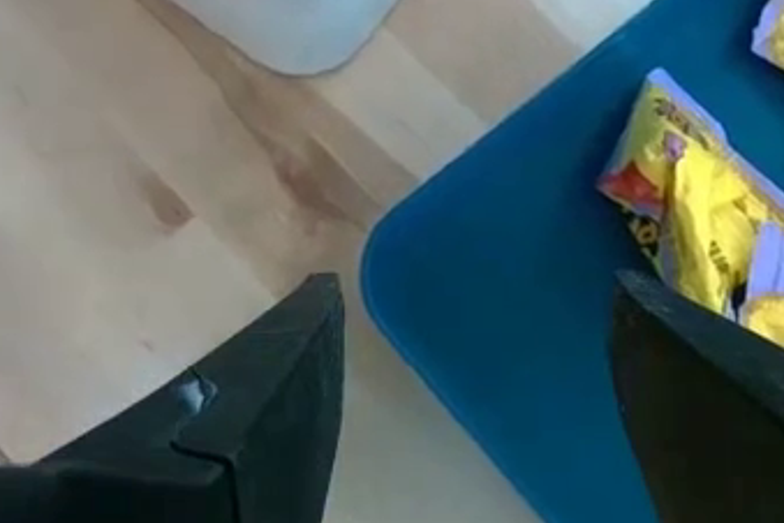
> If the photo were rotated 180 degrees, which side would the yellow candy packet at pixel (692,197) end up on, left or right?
left
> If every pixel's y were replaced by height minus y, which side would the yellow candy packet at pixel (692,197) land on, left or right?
right
